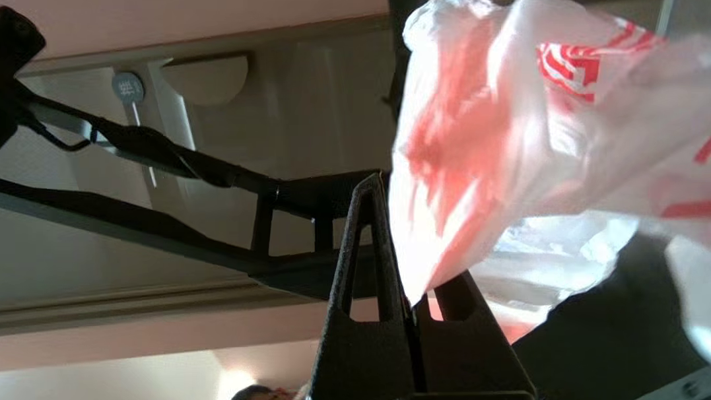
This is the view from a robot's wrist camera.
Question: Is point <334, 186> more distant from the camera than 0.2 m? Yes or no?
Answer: yes

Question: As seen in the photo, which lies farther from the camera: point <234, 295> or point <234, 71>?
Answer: The farther one is point <234, 295>.

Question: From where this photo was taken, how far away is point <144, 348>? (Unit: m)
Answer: The depth is 1.218 m.

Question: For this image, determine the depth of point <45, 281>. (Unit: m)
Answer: Point <45, 281> sits about 1.128 m away.

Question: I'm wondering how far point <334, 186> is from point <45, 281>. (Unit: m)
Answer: My estimate is 1.171 m.

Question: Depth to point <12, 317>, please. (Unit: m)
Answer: Looks like 1.174 m.

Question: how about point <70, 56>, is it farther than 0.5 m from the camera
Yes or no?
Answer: yes

